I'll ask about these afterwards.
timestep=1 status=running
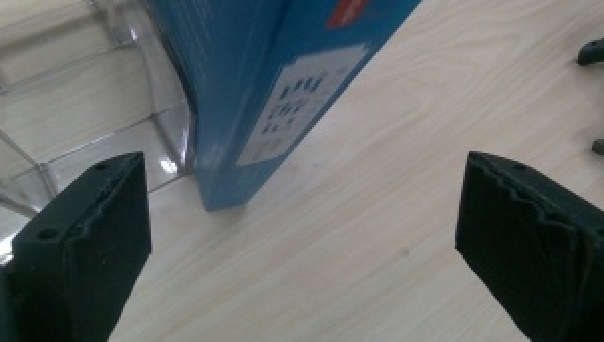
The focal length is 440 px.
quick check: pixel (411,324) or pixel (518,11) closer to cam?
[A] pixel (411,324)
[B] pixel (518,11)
A
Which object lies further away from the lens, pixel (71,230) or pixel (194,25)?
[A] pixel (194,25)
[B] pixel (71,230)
A
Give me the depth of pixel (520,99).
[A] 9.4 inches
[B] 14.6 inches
B
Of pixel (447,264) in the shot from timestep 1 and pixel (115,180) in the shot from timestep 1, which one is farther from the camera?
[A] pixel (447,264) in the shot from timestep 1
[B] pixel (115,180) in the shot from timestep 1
A
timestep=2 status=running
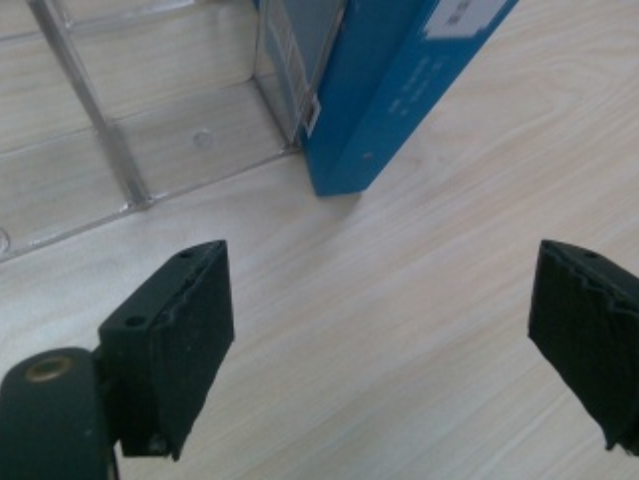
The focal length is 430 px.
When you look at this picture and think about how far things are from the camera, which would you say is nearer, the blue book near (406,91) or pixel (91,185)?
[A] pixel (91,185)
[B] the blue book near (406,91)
B
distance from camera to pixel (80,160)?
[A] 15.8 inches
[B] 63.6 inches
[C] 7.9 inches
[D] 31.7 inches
C
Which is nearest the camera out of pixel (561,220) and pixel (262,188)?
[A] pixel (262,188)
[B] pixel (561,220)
A
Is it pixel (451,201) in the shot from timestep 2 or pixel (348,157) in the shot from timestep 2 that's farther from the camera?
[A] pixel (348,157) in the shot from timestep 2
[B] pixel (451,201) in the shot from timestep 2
B
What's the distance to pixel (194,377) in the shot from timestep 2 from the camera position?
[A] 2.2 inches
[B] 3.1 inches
B
